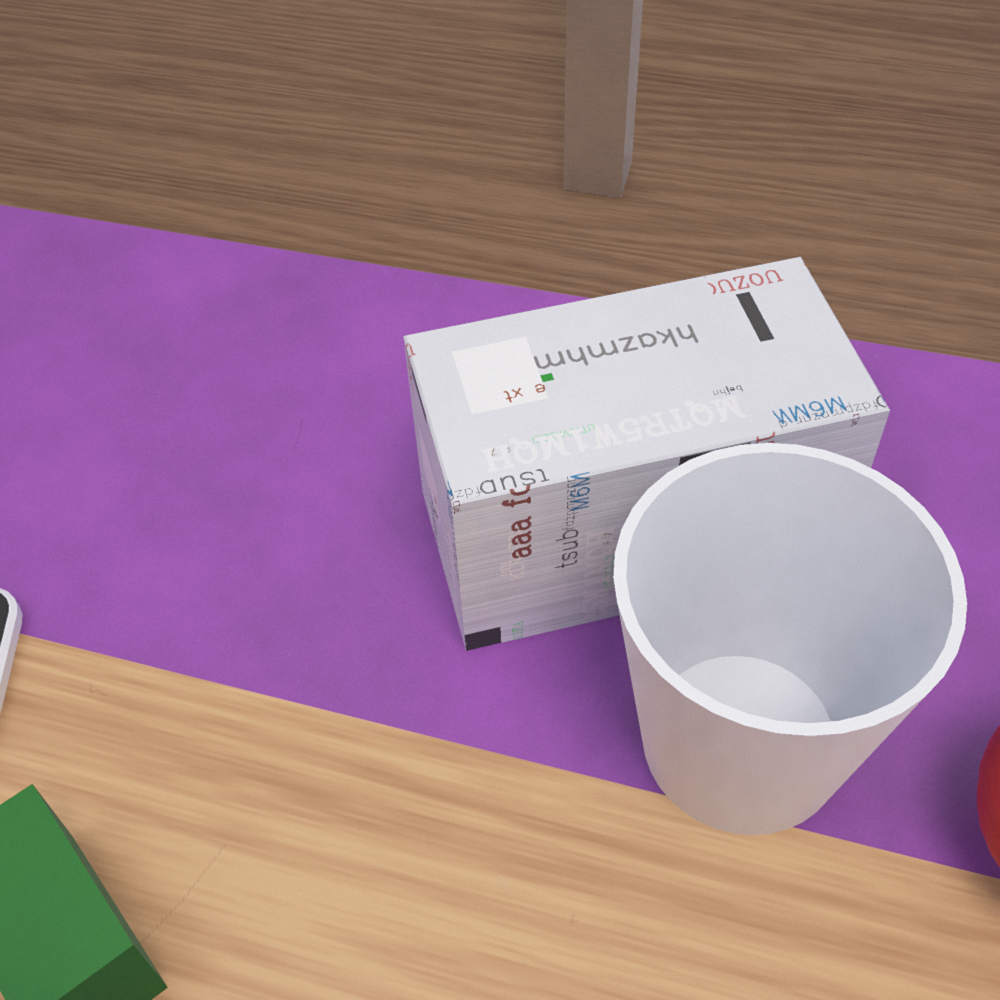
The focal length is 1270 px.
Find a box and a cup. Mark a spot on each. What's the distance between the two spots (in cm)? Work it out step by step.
Box: at (610, 424), depth ~ 34.9 cm
Cup: at (779, 626), depth ~ 37.3 cm
Offset across the image ~ 7.8 cm
Depth offset = 37.3 - 34.9 = 2.4 cm
Straight-line distance = sqrt(offset across the image**2 + depth offset**2) = sqrt(7.8**2 + 2.4**2) = 8.2 cm
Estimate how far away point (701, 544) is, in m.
0.35
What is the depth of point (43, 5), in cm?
199.4
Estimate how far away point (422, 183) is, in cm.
171.1
